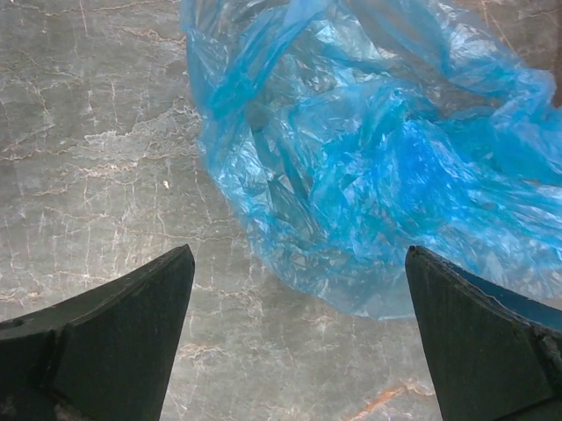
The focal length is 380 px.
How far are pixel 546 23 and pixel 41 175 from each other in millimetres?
357

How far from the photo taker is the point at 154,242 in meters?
0.249

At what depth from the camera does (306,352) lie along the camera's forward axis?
0.811ft

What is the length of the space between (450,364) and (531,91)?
13.4 centimetres

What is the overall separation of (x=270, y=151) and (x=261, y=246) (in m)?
0.059

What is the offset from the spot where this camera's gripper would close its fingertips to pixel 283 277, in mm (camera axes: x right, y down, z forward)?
(-5, 25, 89)

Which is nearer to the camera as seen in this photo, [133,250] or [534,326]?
[534,326]

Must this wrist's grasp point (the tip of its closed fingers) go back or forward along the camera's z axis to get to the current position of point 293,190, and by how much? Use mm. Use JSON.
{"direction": "forward", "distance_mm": 75}

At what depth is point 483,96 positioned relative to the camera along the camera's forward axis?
0.612 feet

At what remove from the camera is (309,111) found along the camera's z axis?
0.232 meters

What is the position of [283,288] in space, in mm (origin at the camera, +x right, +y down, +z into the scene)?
(2, 51, 250)

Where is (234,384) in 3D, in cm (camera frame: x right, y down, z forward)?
(-3.0, 11.3, 24.6)

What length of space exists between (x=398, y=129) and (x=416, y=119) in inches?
0.52

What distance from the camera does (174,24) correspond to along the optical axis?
254mm

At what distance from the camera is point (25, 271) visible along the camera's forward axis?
24.9 centimetres

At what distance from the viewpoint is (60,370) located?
70mm

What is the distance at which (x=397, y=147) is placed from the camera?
19.5 centimetres

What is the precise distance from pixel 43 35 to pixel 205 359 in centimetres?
23.5

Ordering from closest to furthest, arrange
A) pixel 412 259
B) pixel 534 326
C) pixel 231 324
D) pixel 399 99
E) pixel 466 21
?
pixel 534 326
pixel 412 259
pixel 466 21
pixel 399 99
pixel 231 324

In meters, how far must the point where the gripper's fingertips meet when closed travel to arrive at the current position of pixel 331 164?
0.073

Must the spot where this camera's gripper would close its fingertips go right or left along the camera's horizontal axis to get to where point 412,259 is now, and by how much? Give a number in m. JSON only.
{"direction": "right", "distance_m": 0.042}

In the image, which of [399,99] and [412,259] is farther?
[399,99]

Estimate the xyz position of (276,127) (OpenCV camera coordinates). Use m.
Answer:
(-0.003, -0.049, 0.226)

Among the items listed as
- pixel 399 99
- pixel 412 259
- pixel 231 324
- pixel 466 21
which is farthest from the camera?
pixel 231 324

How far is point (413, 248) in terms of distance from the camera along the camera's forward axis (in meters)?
0.141

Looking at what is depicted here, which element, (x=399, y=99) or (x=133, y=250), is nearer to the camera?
(x=399, y=99)

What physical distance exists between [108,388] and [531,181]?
0.641 feet
